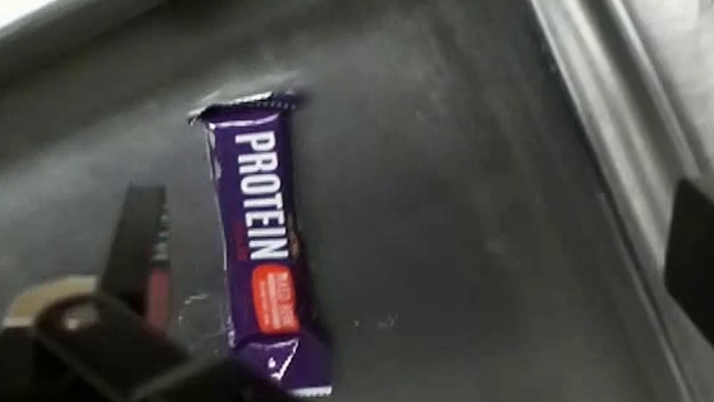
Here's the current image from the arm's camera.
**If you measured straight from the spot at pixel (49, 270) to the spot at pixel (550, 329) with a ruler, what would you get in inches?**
about 9 in

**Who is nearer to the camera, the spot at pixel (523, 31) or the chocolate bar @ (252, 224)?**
the spot at pixel (523, 31)

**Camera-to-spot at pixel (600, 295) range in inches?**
about 17 in

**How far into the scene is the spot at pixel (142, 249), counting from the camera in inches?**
about 5 in

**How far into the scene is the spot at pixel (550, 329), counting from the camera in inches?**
about 17 in

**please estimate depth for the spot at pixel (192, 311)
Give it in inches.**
about 18 in

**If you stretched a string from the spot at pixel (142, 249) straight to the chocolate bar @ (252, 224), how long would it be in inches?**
about 12 in

